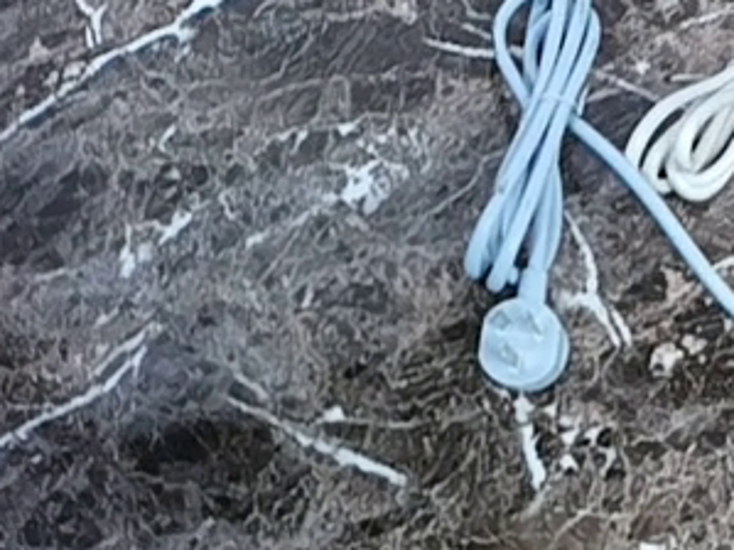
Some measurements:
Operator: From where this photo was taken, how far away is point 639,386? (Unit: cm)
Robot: approximately 34.2 centimeters
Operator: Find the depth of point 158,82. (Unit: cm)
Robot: approximately 44.3 centimeters
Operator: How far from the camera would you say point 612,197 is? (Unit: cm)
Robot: approximately 38.3 centimeters
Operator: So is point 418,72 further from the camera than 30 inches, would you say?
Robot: no
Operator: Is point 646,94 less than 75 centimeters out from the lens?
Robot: yes
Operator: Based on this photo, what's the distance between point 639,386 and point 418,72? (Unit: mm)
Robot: approximately 194 millimeters
